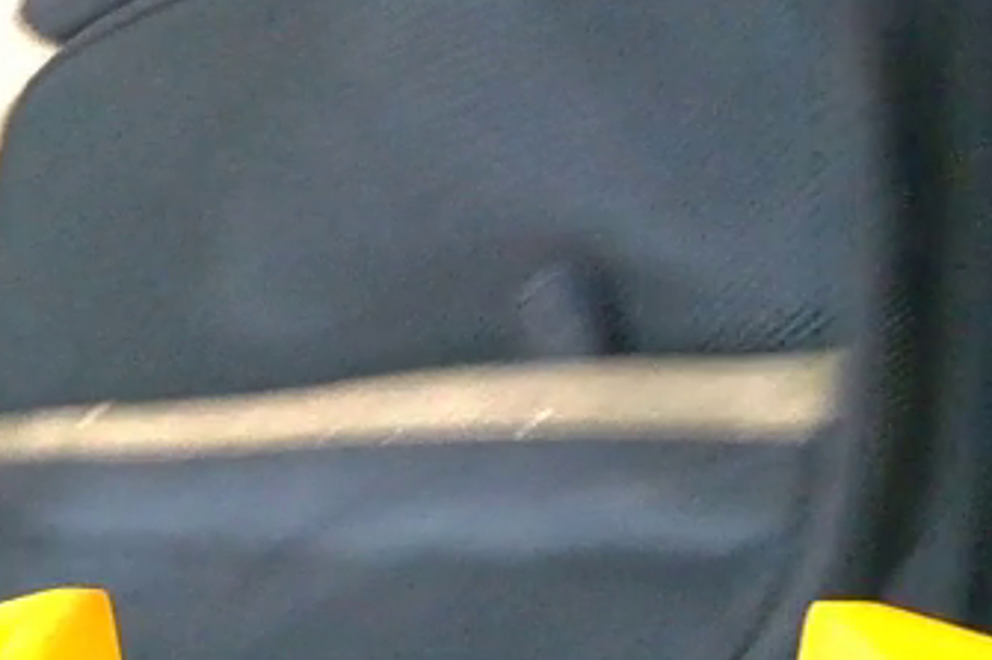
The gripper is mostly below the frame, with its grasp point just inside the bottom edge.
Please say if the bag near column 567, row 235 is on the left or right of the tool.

Hmm, right.

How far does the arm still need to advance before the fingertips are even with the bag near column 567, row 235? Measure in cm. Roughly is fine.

11 centimeters ahead.

